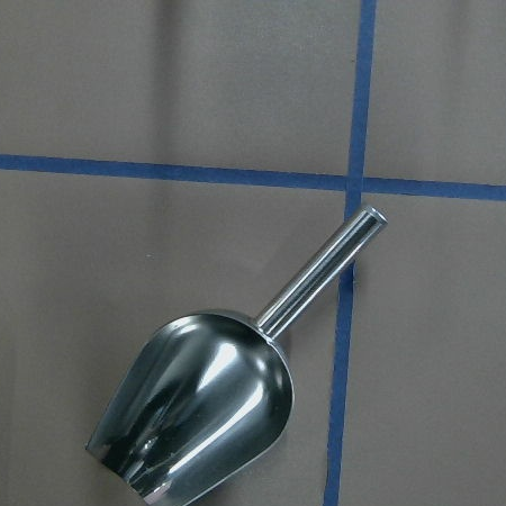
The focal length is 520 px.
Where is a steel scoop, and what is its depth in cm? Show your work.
Position in the image: (196, 416)
Edges: (127, 482), (378, 212)
Span in pixels = sqrt((378 - 127)**2 + (482 - 212)**2) = 369 px
Physical span ~ 23.2 cm
Distance = focal length * physical span / span in pixels = 520 * 23.2 / 369 = 32.7 cm
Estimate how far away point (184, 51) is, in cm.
34.4
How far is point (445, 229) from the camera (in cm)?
34.3
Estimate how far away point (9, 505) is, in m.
0.354
